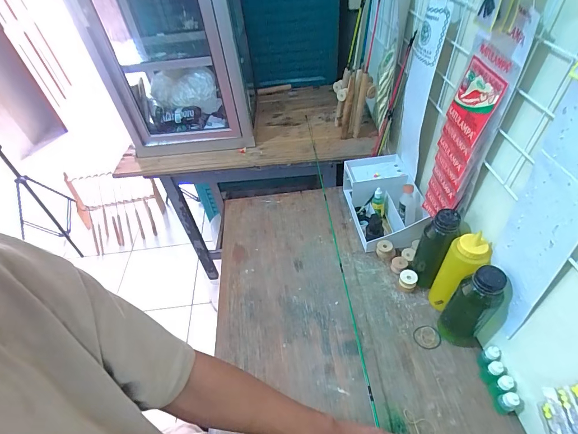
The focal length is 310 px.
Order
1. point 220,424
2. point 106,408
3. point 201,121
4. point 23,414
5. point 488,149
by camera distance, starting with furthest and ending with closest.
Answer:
point 201,121 → point 488,149 → point 220,424 → point 106,408 → point 23,414

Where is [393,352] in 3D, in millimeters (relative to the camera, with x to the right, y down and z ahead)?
(194, 251, 584)

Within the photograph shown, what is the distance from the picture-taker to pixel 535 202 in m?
0.400

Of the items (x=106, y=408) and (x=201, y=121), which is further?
(x=201, y=121)

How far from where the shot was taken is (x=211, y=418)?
1.206ft

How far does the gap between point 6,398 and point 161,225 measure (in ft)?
5.722

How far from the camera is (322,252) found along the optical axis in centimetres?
76.0

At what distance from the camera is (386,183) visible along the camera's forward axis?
2.569 feet

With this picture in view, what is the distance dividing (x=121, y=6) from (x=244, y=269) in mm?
795

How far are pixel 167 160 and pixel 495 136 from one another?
77.6 centimetres

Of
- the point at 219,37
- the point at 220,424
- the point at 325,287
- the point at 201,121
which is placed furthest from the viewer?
the point at 201,121

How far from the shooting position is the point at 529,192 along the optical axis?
408 mm

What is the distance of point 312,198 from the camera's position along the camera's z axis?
0.884 m

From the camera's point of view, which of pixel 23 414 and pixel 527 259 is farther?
pixel 527 259

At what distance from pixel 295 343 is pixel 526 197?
45.0cm

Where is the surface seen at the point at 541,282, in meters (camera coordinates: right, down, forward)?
(0.330, 0.085, 0.410)

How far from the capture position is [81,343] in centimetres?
22.7

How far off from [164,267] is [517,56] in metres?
1.770

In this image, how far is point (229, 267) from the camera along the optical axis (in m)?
0.741

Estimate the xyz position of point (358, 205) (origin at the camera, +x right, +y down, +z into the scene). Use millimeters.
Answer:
(181, -30, 816)

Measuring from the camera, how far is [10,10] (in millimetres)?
2002

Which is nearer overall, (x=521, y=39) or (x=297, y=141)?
(x=521, y=39)

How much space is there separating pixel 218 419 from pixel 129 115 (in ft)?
2.633
